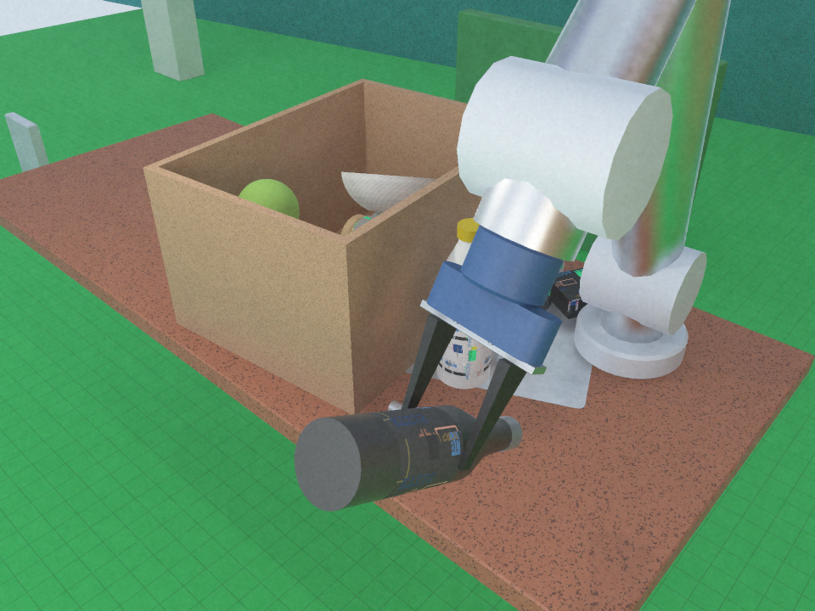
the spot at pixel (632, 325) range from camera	0.860 m
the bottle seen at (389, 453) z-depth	0.480 m
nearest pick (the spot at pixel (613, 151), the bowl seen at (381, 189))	the spot at pixel (613, 151)
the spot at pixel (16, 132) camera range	2.278 m
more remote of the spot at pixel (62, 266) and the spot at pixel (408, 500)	the spot at pixel (62, 266)
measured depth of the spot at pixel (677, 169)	0.722 m
